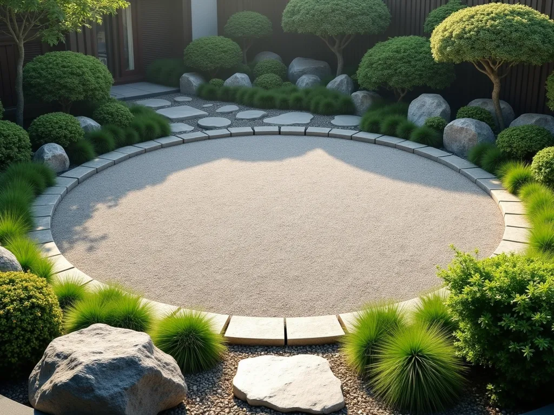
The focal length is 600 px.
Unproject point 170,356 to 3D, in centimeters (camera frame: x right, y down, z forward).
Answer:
(-65, 91, 370)

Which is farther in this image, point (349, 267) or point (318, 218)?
point (318, 218)

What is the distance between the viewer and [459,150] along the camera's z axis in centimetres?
853

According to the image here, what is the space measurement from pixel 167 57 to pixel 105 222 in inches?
328

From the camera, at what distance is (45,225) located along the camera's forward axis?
245 inches

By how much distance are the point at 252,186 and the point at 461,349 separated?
4057 millimetres

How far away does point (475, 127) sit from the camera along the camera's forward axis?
8.35 m

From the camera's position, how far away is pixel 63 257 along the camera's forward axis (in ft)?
18.1

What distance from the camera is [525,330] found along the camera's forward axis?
3.32m

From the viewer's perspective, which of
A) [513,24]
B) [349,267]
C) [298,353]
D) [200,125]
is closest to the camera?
[298,353]

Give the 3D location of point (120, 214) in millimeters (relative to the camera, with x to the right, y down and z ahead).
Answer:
(-1721, 80, 6637)

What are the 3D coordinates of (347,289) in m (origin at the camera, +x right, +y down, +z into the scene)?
(0.58, 0.68, 5.04)

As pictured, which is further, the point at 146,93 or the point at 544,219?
the point at 146,93

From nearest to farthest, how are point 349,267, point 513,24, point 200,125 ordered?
1. point 349,267
2. point 513,24
3. point 200,125

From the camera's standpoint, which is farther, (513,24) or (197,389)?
(513,24)

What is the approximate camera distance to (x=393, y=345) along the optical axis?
12.3ft

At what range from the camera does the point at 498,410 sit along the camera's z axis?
11.6ft

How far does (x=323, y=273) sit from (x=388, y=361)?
5.43ft

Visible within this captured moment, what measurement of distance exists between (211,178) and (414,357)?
4.64m

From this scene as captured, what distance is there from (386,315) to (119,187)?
175 inches

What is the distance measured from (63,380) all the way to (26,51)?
802 cm

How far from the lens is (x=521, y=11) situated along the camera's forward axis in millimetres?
8031

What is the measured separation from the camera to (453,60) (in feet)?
27.7
